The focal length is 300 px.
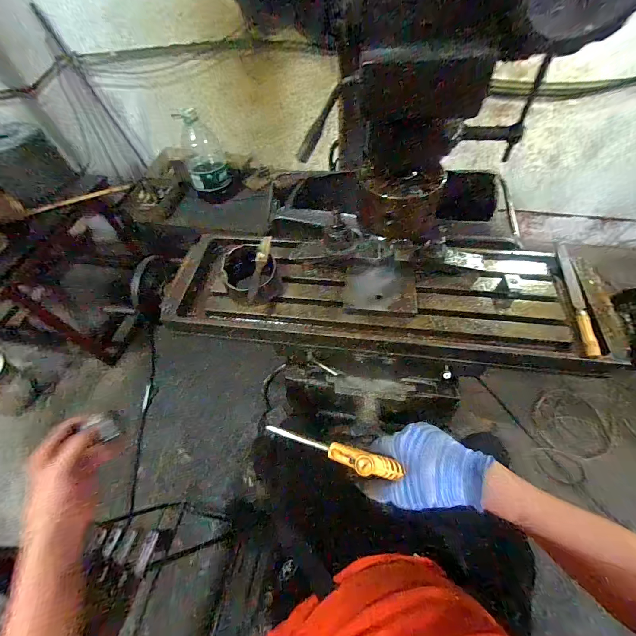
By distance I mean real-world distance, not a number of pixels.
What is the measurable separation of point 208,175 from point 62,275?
0.78m

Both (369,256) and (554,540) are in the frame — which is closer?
(554,540)

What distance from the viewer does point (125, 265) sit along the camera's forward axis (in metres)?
1.56

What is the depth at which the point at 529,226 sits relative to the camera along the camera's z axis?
1.81m

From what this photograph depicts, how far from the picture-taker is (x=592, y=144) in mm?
1417

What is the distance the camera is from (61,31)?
1393 millimetres

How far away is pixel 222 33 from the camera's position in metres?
1.34

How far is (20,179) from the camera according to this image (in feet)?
3.81

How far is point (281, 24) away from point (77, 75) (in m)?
1.08

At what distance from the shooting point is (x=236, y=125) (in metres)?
1.60

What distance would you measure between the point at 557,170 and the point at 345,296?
1.69m

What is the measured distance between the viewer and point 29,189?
1184 millimetres

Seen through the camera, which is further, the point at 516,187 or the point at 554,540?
the point at 516,187

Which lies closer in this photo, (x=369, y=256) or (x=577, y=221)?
(x=369, y=256)

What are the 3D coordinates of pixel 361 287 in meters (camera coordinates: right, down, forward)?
(0.085, -0.060, 0.589)

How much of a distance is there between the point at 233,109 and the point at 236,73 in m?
0.16

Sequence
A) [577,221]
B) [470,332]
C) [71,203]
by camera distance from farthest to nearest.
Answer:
1. [577,221]
2. [71,203]
3. [470,332]

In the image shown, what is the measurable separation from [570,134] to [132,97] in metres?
2.18

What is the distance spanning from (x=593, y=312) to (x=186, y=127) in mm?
1503

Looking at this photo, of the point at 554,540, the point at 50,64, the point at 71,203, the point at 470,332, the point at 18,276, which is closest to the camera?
the point at 554,540

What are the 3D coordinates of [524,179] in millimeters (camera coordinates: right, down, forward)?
(1072, -719, 1580)

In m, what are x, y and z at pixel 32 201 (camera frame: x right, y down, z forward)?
(-1.123, -0.460, 1.197)

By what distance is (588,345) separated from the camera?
19.30 inches
